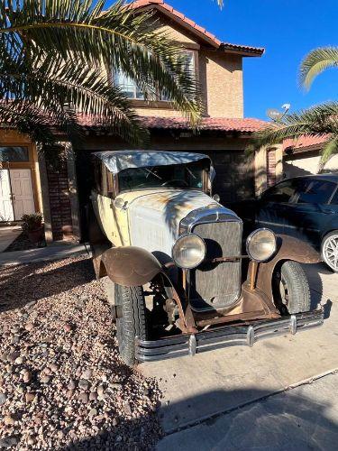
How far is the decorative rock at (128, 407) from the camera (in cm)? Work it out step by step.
Edge pixels: (127, 400), (129, 415)
Physical span ≈ 11.6 cm
Span in the image = sqrt((129 - 127)^2 + (415 - 400)^2) = 15 px
Focal length ≈ 300 px
Distance = focal length * physical span / span in the image = 300 * 11.6 / 15 = 232.0 cm
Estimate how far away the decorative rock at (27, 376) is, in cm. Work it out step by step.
Edge pixels: (26, 370), (26, 382)
Physical span ≈ 11.4 cm
Span in the image = 382 - 370 = 12 px
Distance = focal length * physical span / span in the image = 300 * 11.4 / 12 = 285.0 cm
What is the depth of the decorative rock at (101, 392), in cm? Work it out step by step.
Edge pixels: (101, 384), (100, 399)
Physical span ≈ 12.8 cm
Span in the image = sqrt((101 - 100)^2 + (399 - 384)^2) = 15 px
Distance = focal length * physical span / span in the image = 300 * 12.8 / 15 = 256.0 cm
